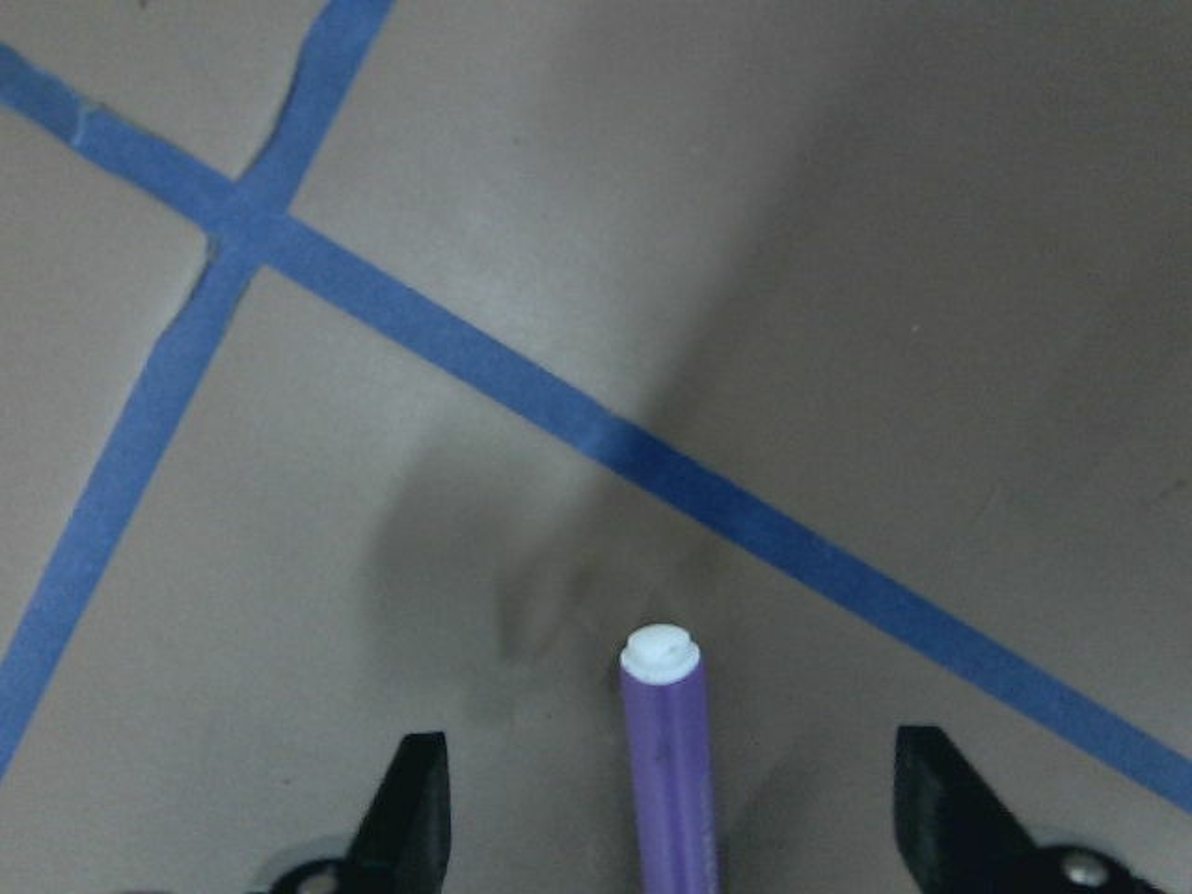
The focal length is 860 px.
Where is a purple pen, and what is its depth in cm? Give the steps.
Position in the image: (663, 690)
Endpoints: (631, 763), (708, 757)
Size in pixels = sqrt((708 - 631)**2 + (763 - 757)**2) = 77 px
True size ~ 1.5 cm
Distance from the camera = focal length * true size / size in pixels = 860 * 1.5 / 77 = 16.8 cm
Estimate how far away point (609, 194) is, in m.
0.149
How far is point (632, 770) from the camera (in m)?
0.176
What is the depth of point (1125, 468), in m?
0.162
